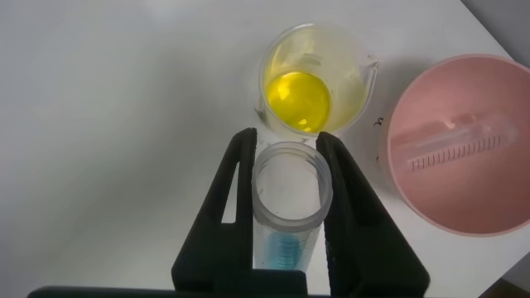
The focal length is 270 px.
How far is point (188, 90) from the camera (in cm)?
29.0
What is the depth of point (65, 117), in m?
0.288
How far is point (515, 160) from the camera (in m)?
0.246
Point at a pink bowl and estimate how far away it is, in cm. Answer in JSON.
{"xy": [468, 194], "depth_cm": 25.7}
